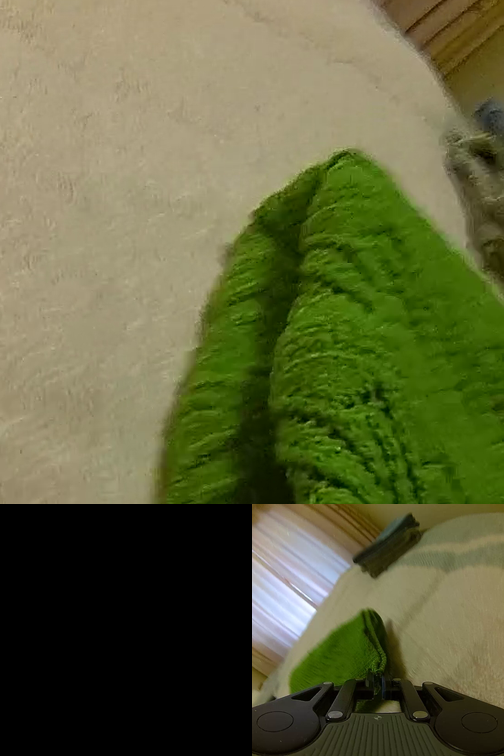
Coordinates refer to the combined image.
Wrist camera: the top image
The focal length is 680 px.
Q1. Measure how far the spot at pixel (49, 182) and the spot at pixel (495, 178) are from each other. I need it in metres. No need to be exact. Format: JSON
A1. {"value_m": 0.60}

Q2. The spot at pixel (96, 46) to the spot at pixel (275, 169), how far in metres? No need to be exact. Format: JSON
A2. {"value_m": 0.14}

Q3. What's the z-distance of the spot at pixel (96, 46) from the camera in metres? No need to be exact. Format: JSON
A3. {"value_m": 0.37}

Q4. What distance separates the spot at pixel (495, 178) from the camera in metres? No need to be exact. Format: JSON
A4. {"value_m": 0.75}

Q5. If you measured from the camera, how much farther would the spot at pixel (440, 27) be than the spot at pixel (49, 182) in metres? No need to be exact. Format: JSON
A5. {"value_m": 1.63}

